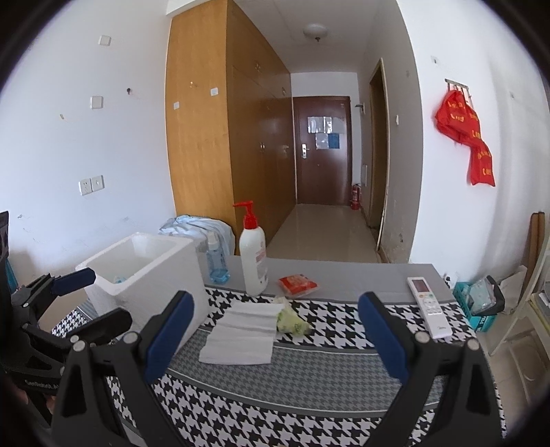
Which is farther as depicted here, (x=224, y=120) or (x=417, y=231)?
(x=224, y=120)

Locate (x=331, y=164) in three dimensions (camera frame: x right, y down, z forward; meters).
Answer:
(1.007, -1.241, 3.552)

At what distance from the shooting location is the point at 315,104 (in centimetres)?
319.1

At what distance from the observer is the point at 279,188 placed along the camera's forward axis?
2.750 metres

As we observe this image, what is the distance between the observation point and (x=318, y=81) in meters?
3.003

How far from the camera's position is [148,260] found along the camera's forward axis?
0.381 meters

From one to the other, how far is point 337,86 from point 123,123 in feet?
11.293

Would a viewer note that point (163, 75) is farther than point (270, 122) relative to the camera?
No

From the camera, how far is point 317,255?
213.4 centimetres

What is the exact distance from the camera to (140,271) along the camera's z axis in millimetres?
242

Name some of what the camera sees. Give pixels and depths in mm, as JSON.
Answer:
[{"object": "blue bottle", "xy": [216, 261], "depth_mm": 474}, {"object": "white foam box", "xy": [144, 275], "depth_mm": 236}, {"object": "white folded cloth", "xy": [242, 333], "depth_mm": 338}, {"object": "remote", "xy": [429, 305], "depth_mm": 319}, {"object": "red packet", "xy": [297, 284], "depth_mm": 434}]

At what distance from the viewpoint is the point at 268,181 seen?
2295 mm

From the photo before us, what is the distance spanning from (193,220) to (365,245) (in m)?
1.830

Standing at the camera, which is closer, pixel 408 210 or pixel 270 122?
pixel 408 210

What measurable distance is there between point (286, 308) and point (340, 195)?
12.041 ft

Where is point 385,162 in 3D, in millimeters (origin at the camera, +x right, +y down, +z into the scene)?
(1386, -899, 2297)

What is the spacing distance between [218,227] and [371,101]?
2.366m

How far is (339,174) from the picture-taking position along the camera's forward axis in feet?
11.757
